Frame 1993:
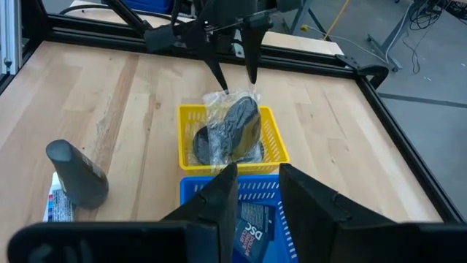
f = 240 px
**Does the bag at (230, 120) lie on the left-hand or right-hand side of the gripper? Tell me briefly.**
Confirmed: left.

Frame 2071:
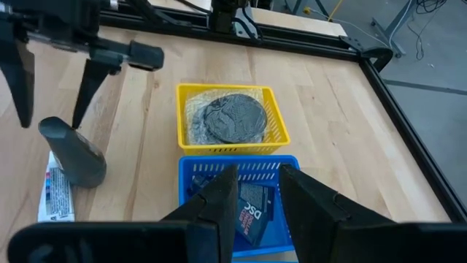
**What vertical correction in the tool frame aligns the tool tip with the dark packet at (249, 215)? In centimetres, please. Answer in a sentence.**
Shift 12.9 cm down to line up.

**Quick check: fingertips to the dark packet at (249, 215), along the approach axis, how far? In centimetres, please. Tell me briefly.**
Still 12.7 cm.

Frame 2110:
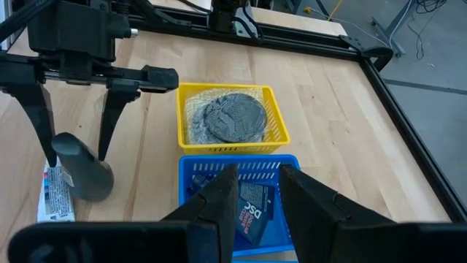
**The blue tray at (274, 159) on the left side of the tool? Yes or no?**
No.

